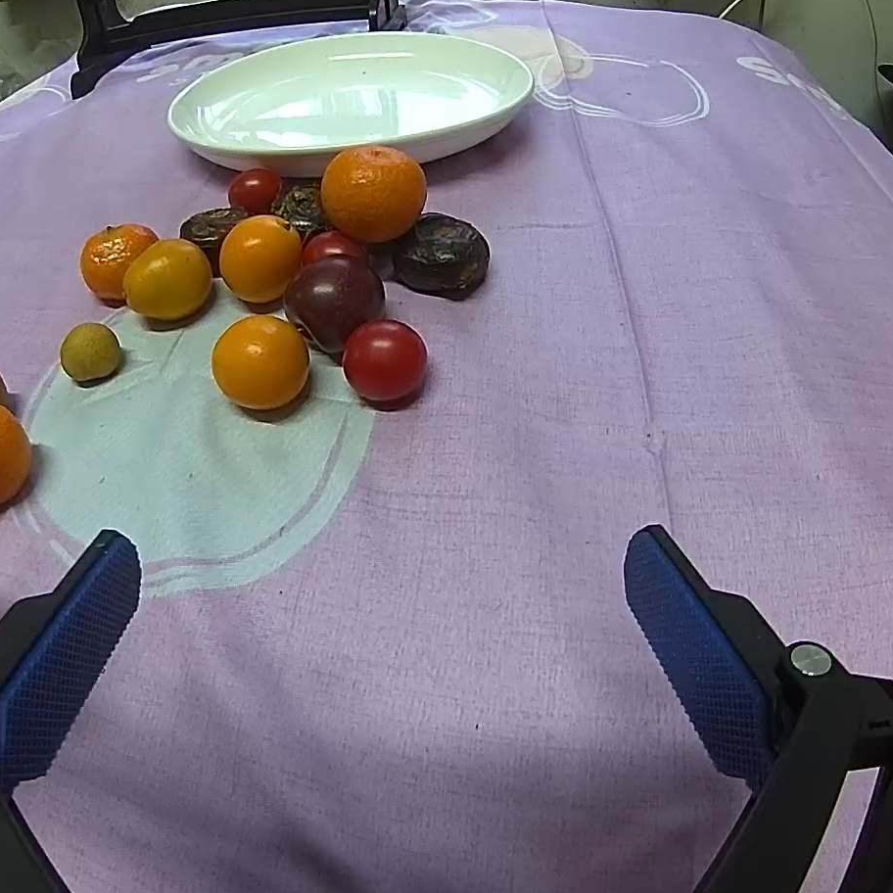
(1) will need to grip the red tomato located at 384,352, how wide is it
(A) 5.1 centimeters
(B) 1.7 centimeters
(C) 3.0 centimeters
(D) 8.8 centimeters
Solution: C
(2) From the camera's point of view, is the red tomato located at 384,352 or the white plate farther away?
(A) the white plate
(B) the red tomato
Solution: A
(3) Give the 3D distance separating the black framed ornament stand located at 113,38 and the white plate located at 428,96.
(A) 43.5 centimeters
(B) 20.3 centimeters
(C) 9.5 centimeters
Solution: A
